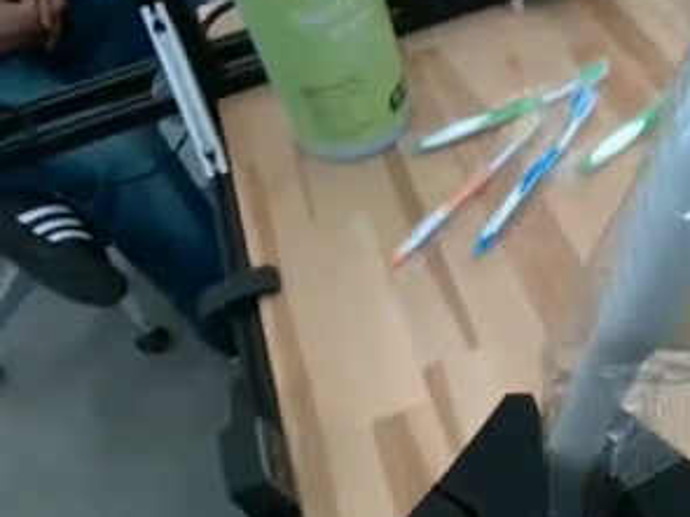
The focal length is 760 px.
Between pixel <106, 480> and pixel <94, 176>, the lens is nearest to pixel <94, 176>.
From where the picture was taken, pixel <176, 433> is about 1.7 m away.
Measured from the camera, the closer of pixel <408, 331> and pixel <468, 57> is pixel <408, 331>.
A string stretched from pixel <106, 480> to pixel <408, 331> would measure 1.3 m.
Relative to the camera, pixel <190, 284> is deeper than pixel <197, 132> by 0.8 m.
